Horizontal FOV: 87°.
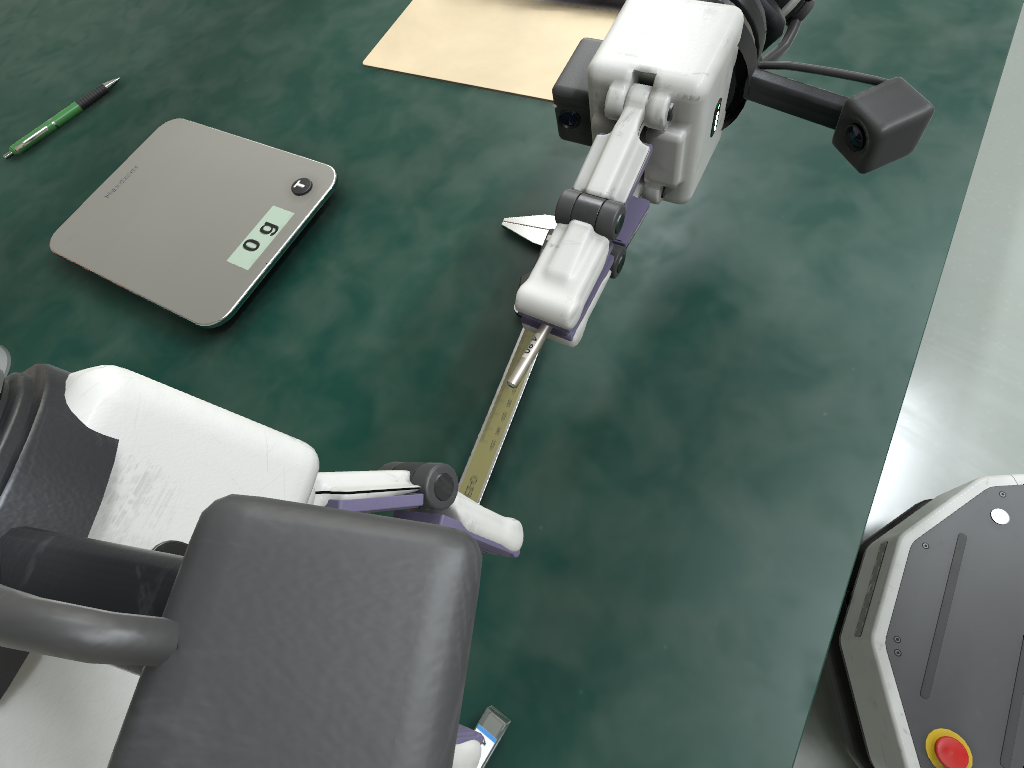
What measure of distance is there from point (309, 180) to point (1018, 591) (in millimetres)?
948

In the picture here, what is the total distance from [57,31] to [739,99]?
83.4 cm

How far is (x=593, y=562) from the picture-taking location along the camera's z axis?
30.1 cm

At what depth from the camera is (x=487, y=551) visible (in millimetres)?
199

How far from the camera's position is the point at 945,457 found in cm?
100.1

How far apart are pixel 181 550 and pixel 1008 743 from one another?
909mm

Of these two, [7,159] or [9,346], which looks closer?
[9,346]

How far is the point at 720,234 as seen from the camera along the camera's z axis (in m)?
0.381

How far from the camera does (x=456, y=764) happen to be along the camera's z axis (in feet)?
0.543

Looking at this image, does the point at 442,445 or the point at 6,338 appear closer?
the point at 442,445

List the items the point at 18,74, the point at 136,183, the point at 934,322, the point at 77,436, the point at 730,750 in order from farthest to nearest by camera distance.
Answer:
the point at 934,322 > the point at 18,74 > the point at 136,183 > the point at 730,750 > the point at 77,436

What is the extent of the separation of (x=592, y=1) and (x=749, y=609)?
1.731 feet

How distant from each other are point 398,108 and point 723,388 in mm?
384

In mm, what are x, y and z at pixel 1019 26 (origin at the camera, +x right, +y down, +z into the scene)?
(1334, -940, 1417)

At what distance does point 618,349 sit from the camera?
1.165 ft

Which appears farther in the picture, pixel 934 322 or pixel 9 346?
pixel 934 322

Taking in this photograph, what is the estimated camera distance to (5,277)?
483mm

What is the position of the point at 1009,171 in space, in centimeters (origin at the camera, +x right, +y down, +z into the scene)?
(114.1, -48.7, 123.7)

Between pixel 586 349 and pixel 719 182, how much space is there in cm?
16.9

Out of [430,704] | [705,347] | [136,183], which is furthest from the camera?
[136,183]

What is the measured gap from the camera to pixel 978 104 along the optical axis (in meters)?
0.393

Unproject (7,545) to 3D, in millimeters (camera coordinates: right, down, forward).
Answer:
(-67, 22, 72)

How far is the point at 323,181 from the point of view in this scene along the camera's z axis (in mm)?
443
